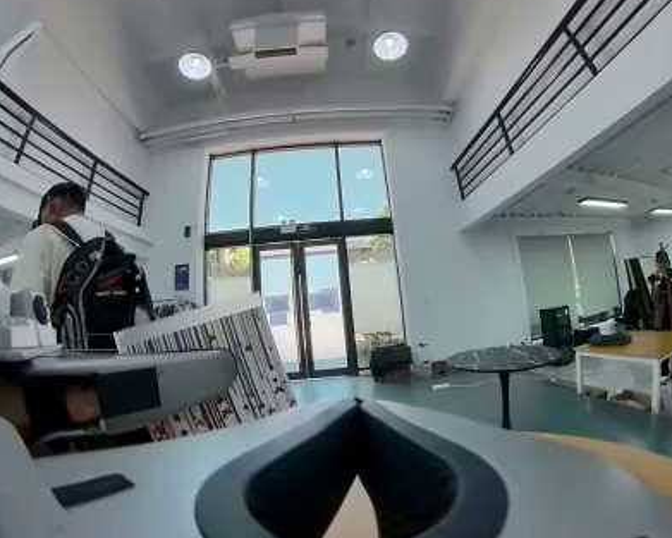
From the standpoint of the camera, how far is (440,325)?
3949mm

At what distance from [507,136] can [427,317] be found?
2.917 metres

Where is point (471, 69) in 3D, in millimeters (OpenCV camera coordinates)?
(2094, -3248, 3250)

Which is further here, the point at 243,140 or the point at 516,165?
the point at 243,140

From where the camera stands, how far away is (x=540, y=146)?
6.782 ft

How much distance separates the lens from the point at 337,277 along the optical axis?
440.0 cm

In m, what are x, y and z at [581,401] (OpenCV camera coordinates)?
(2.449, 1.337, 1.760)

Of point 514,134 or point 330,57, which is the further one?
point 330,57

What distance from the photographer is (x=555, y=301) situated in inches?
157.00

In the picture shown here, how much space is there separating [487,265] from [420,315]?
5.023 ft

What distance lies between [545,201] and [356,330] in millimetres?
3819

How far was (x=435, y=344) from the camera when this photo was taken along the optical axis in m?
3.896

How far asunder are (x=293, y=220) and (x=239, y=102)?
256.5 centimetres

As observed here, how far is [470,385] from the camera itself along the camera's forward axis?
9.409ft

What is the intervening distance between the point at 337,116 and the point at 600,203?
4468mm

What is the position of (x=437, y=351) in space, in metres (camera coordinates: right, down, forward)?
(1.629, 1.343, 3.872)

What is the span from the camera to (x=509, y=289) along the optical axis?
3990 millimetres

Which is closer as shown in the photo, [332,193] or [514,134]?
[514,134]

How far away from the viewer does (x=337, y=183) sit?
184.33 inches

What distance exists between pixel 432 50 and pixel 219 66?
3.719 m

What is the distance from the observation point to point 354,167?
474.0 centimetres
